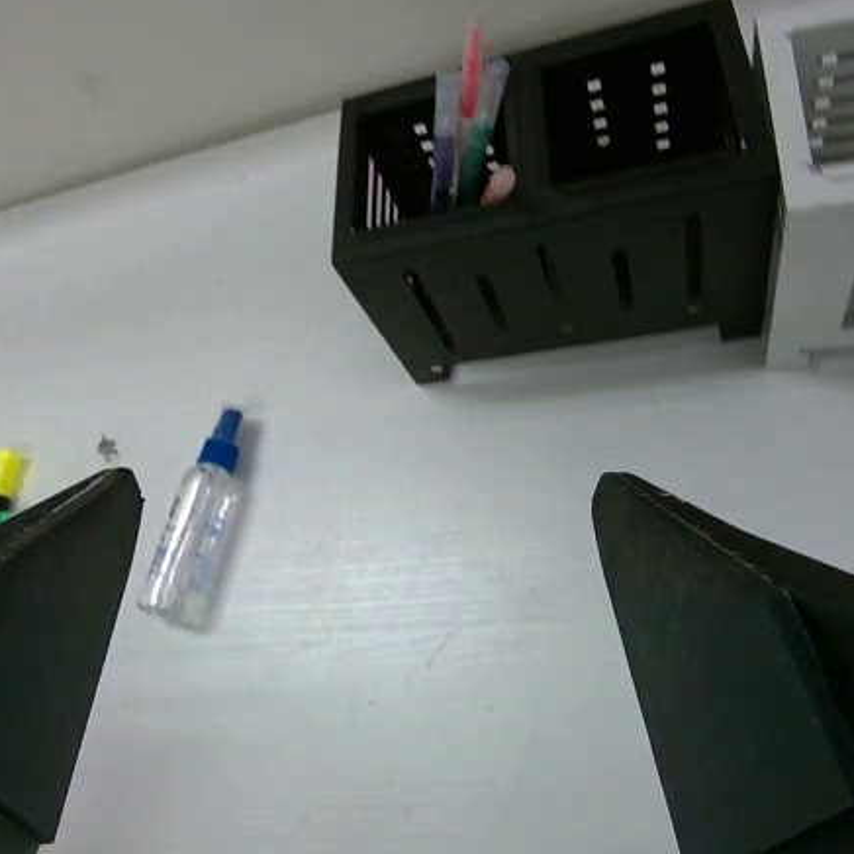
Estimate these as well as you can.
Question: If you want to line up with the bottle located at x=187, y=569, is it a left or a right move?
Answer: left

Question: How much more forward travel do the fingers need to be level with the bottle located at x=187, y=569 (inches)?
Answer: approximately 4.9 inches

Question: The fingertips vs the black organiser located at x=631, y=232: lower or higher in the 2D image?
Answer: lower

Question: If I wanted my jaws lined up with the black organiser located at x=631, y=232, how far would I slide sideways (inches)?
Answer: right 4.4 inches

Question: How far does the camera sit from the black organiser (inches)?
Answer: approximately 12.8 inches

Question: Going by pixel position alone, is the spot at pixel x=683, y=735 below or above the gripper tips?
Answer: below

